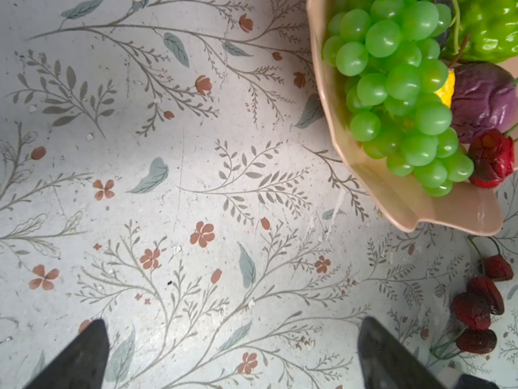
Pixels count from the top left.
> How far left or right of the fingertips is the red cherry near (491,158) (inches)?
Should be 7 inches to the right.
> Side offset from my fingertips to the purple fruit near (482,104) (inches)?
7 inches to the right, roughly.
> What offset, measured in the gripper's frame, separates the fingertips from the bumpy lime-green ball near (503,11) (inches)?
7 inches to the right, 3 inches up and 6 inches forward, gripper frame.
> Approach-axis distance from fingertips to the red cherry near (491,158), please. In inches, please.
The red cherry near (491,158): 4 inches.
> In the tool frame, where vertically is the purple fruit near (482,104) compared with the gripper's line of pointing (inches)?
That's 1 inch up, gripper frame.
